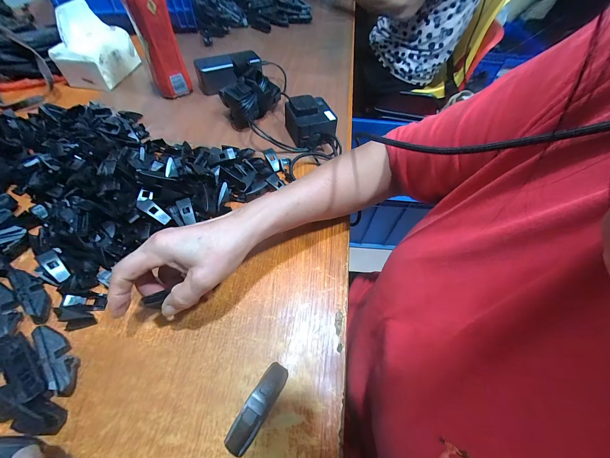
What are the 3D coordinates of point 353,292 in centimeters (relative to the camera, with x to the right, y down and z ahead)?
(9.2, 11.9, 48.2)

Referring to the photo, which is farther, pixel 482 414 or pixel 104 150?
pixel 104 150

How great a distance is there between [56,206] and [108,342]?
0.21 m

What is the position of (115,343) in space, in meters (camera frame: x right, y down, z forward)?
(-0.196, 0.118, 0.265)

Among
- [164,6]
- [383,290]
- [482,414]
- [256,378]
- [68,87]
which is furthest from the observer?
[68,87]

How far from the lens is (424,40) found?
87.5cm

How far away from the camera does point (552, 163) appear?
166mm

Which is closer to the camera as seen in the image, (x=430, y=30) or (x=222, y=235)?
(x=222, y=235)

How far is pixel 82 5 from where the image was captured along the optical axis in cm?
52.2

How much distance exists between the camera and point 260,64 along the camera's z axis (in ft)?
1.79

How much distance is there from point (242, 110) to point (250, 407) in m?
0.43

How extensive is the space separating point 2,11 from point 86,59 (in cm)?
51.5

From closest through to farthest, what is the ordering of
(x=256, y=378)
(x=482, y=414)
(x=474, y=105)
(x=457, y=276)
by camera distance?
(x=482, y=414)
(x=457, y=276)
(x=474, y=105)
(x=256, y=378)

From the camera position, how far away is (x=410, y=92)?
98.5 centimetres

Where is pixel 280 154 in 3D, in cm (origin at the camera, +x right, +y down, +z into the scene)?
(-4.1, -12.7, 44.0)

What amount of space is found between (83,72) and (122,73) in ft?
0.24

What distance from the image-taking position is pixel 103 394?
241 millimetres

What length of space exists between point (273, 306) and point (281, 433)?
115mm

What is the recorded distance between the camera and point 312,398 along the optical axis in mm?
245

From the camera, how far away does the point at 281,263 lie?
0.32 meters

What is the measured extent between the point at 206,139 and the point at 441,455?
1.677ft

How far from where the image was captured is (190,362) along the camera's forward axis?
10.17 inches

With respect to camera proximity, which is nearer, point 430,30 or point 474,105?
point 474,105
